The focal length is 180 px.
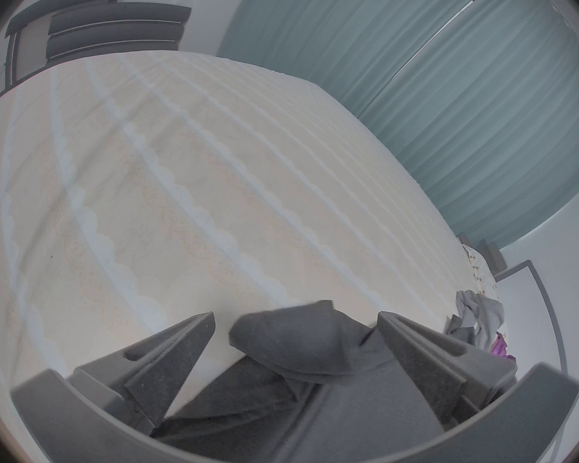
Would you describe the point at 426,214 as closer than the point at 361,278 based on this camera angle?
No

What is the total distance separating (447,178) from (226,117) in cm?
152.2

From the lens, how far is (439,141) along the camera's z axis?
3.035 feet

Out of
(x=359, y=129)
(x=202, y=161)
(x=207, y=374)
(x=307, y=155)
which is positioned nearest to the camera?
(x=207, y=374)

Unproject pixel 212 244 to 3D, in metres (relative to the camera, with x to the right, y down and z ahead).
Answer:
(-0.061, 0.010, 0.136)

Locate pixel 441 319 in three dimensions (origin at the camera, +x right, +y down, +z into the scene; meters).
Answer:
(0.314, 0.184, 0.270)

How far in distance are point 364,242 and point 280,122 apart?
0.878 feet

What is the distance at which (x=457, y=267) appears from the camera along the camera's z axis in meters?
0.54

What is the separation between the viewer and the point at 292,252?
17.1cm

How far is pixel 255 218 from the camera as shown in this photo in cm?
16.9

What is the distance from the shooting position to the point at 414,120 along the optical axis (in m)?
0.95

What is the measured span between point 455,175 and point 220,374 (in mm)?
1635

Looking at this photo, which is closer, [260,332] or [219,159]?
[260,332]

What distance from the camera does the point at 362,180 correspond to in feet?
1.20

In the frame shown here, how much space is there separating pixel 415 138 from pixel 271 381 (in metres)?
1.51

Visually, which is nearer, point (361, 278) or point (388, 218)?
point (361, 278)

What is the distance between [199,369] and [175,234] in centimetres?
9.6

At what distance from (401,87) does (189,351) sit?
1.55 metres

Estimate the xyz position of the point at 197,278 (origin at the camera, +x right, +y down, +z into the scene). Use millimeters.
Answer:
(-66, 34, 117)

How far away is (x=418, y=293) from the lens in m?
0.26

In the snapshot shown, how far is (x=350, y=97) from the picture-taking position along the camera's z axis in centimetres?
108.6

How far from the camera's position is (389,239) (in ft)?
0.97

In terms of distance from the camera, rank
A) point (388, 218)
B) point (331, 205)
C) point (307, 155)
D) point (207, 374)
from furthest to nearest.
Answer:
point (388, 218), point (307, 155), point (331, 205), point (207, 374)
